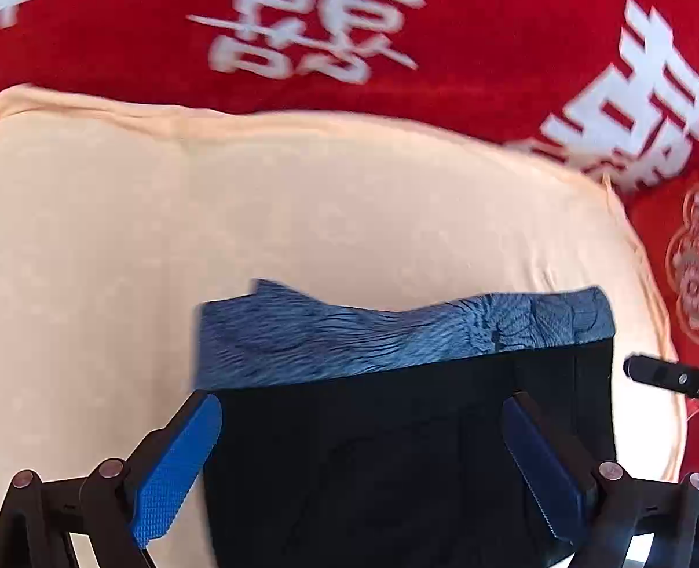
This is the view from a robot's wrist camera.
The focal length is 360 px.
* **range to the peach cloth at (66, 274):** 19.6 centimetres
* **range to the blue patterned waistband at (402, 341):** 16.8 centimetres
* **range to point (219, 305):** 16.8 centimetres
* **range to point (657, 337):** 37.6 centimetres
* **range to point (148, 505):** 6.2 centimetres
